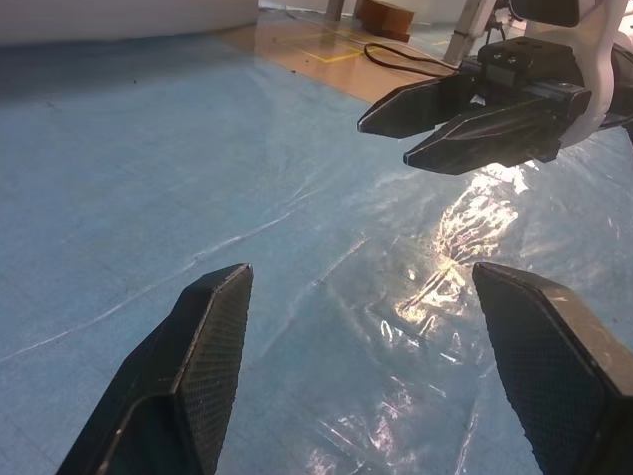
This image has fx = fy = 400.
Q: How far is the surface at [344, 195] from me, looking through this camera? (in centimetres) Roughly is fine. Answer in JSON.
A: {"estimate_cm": 33}
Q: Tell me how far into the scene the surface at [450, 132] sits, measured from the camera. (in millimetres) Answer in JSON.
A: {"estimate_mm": 178}
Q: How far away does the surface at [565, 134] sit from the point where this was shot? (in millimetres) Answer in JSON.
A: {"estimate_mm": 205}
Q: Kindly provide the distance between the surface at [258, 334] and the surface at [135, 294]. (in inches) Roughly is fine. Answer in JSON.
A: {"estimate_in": 3}
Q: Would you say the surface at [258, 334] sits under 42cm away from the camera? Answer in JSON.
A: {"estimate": true}
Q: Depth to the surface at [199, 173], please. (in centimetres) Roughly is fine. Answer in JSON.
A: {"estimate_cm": 32}
